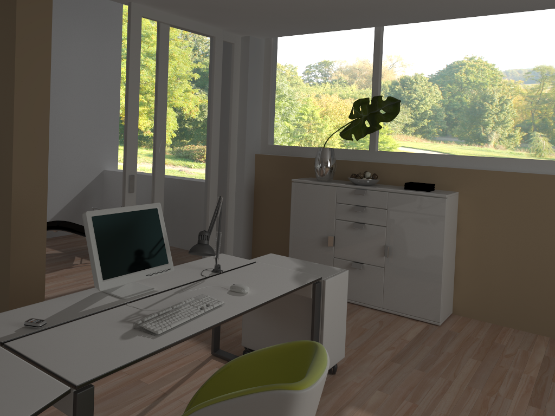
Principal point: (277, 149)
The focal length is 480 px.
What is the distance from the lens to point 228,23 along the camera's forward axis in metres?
4.75

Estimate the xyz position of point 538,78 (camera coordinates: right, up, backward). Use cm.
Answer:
(217, 59, -396)

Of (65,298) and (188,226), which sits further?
(188,226)

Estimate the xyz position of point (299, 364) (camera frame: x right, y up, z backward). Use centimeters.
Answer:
(8, -77, -170)

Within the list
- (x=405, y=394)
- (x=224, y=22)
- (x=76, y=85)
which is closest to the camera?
(x=405, y=394)

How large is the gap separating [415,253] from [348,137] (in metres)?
1.24

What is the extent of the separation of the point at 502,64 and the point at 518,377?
8.09 feet

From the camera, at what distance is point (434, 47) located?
4.45 m

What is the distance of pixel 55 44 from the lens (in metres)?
6.45

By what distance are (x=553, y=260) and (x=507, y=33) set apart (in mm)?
1922

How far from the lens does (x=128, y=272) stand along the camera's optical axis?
238 cm

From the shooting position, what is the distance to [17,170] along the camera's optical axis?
129 inches

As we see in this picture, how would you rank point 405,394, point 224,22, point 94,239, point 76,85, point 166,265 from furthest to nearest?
point 76,85 > point 224,22 > point 405,394 > point 166,265 > point 94,239

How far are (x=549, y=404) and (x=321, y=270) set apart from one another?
1538 millimetres

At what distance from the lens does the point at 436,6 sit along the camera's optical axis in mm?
3877

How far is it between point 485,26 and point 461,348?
2.68 metres

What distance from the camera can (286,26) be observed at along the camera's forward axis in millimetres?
4809

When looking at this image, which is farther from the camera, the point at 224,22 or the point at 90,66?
the point at 90,66

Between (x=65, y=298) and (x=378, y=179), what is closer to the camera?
(x=65, y=298)

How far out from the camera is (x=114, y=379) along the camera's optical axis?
2905mm

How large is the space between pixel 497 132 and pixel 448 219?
886 millimetres

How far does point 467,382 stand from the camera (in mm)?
3047

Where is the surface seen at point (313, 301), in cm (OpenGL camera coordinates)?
(21, -90, -281)
